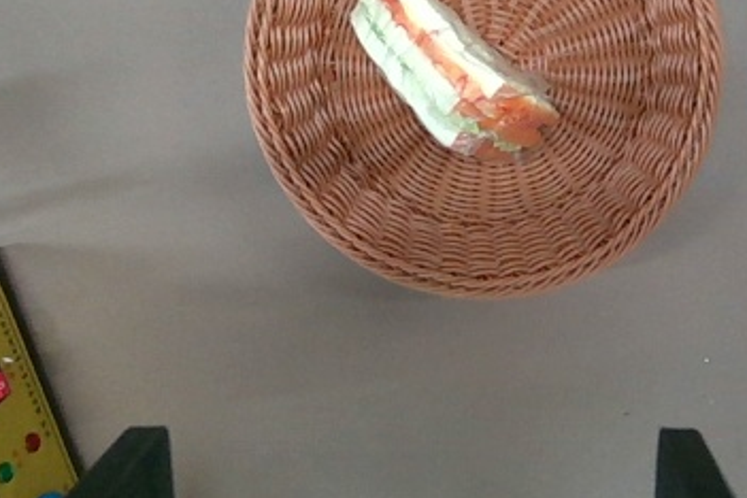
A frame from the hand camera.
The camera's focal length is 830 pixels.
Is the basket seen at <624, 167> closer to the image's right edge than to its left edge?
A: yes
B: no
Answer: A: yes
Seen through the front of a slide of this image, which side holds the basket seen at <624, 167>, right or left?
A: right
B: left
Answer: A: right
